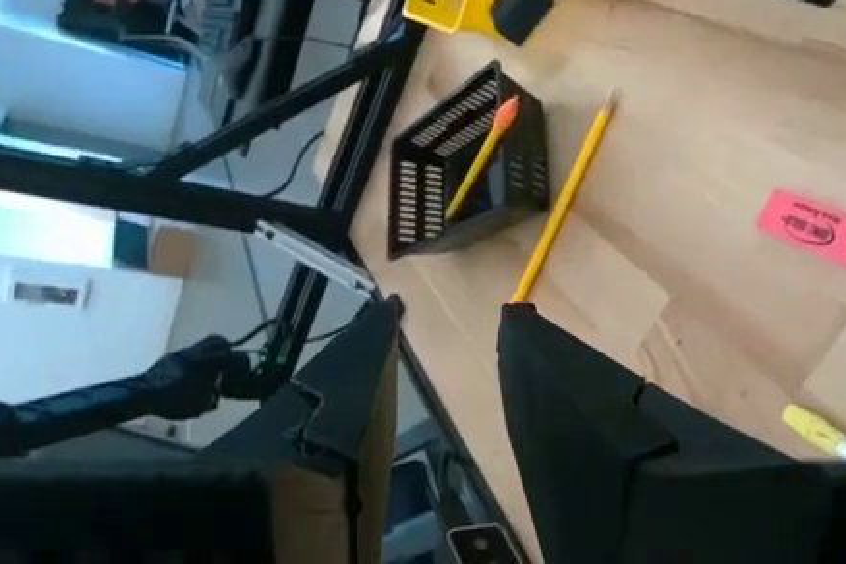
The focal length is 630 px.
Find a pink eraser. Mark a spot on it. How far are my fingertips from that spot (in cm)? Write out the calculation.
Where the fingertips would meet: pixel (455, 328), depth ≈ 10.9 cm
Pink eraser: pixel (810, 225), depth ≈ 27.9 cm
Forward = object depth - fingertip depth = 27.9 - 10.9 = 17.0 cm
Right of the fingertips ≈ 17.6 cm
Down from the fingertips ≈ -1.7 cm
Distance = √(forward² + right² + down²) = √(17.0² + 17.6² + (-1.7)²) = 24.5 cm
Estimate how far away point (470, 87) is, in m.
0.470
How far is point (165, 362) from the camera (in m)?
0.818
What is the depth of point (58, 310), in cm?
520.2
